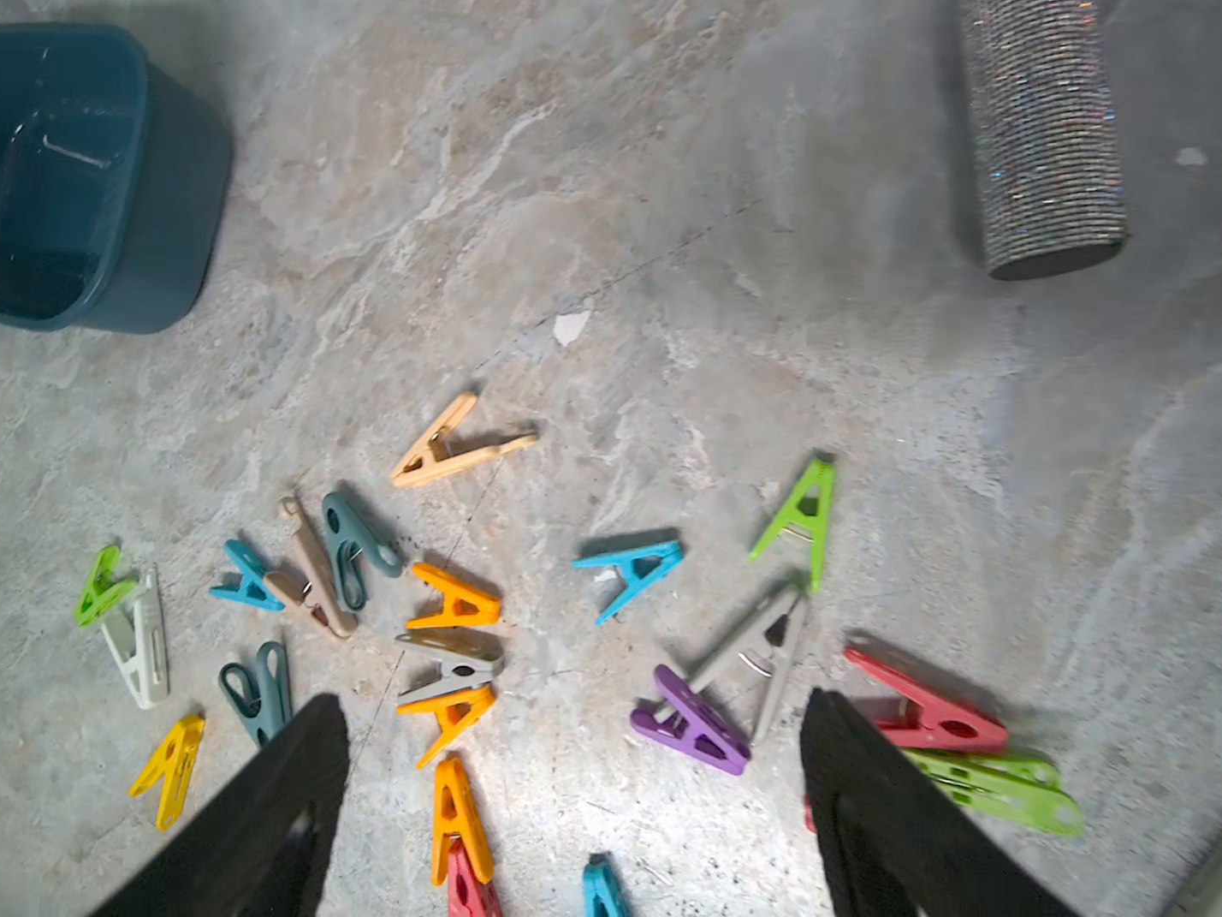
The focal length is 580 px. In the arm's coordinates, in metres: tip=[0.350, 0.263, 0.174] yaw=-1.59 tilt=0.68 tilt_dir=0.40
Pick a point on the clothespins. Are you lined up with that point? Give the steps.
Clothespins: at (452, 601)
Where the gripper would land if lowered vertically: (681, 581)
Offset right in the picture ≈ -0.107 m
Offset up in the picture ≈ -0.013 m
Picture right, in the arm's axes = (cos(yaw), sin(yaw)) = (cos(-1.59), sin(-1.59)) = (-0.019, -1.000)
Picture up, in the arm's axes = (-sin(yaw), cos(yaw)) = (1.000, -0.019)
Move = offset right × picture right + offset up × picture up = -0.107 × (-0.019, -1.000) + (-0.013) × (1.000, -0.019) = (-0.011, 0.107) m
New position = tip + move = (0.350, 0.263) + (-0.011, 0.107) = (0.339, 0.370) m
Distance to move = √((-0.011)² + 0.107²) = 0.108 m
Lined up (within 0.02 m)? 0.108 ≥ 0.02, so no
